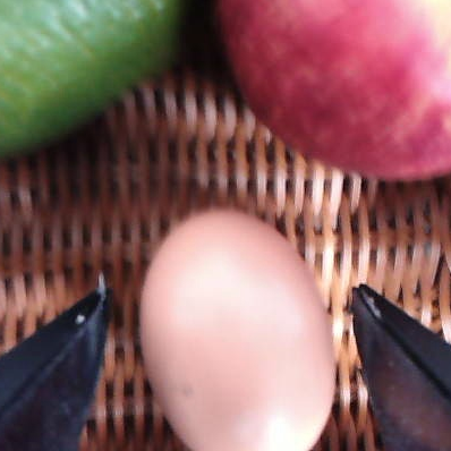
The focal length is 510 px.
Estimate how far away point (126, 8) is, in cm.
9.0
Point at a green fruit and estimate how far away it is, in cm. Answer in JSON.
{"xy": [11, 17], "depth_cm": 8.3}
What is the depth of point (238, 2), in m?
0.09
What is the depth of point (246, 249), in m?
0.11
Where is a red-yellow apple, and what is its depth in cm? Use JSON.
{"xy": [405, 42], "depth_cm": 7.3}
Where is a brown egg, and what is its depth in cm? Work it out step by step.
Pixel: (238, 343)
Edges: (141, 330), (330, 330)
Size in pixels = 330 - 141 = 189 px
Physical size ~ 4.3 cm
Depth = focal length * physical size / size in pixels = 510 * 4.3 / 189 = 11.6 cm
